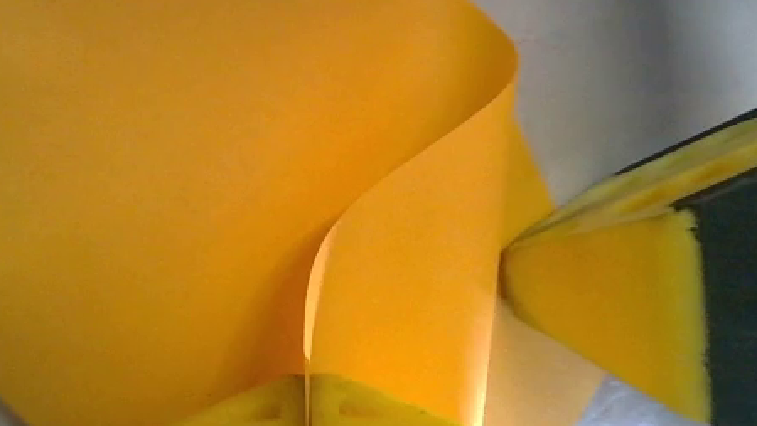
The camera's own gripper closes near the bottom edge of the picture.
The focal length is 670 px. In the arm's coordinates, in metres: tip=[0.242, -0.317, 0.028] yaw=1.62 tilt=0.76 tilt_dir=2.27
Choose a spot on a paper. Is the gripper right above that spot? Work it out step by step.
Paper: at (120, 31)
Where the gripper would land: (263, 387)
Offset right in the picture ≈ -0.022 m
Offset up in the picture ≈ 0.053 m
Picture right, in the arm's axes = (cos(yaw), sin(yaw)) = (cos(1.62), sin(1.62)) = (-0.049, 0.999)
Picture up, in the arm's axes = (-sin(yaw), cos(yaw)) = (-0.999, -0.049)
Move = offset right × picture right + offset up × picture up = -0.022 × (-0.049, 0.999) + 0.053 × (-0.999, -0.049) = (-0.052, -0.025) m
Target = tip + move = (0.242, -0.317) + (-0.052, -0.025) = (0.190, -0.342) m
Length of the move = √((-0.052)² + (-0.025)²) = 0.058 m
Lined up (within 0.02 m)? 0.058 ≥ 0.02, so no
